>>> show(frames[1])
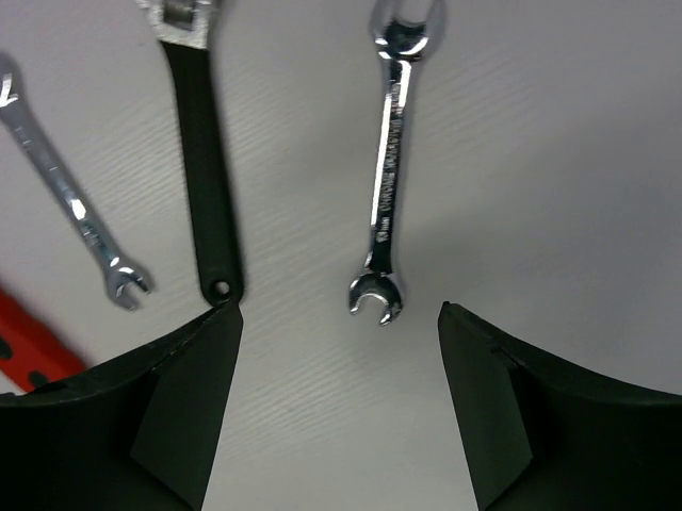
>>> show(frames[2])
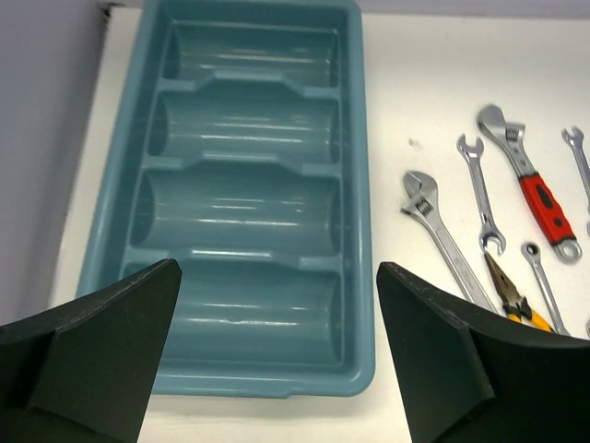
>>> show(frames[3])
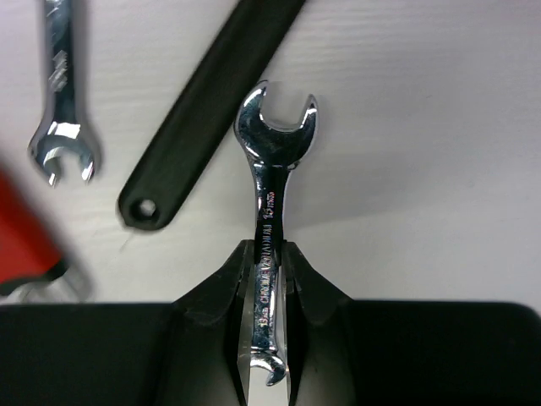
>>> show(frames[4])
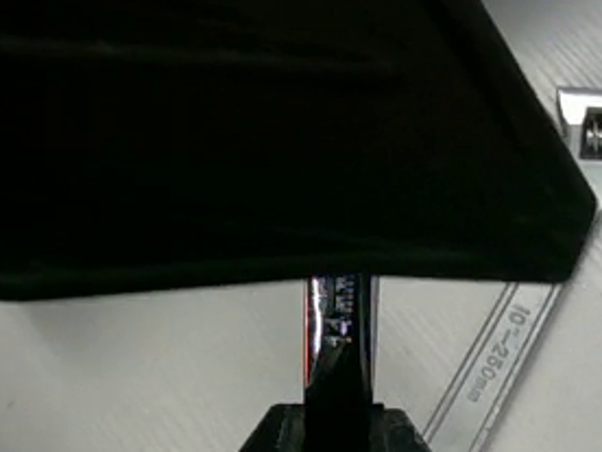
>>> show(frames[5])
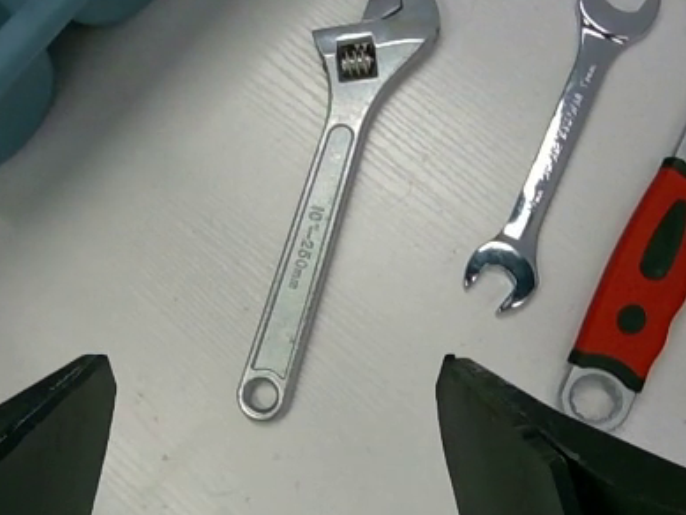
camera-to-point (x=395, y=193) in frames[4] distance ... 9.7 cm
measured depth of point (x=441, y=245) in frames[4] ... 10.1 cm
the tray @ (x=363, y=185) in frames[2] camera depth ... 40.2 cm
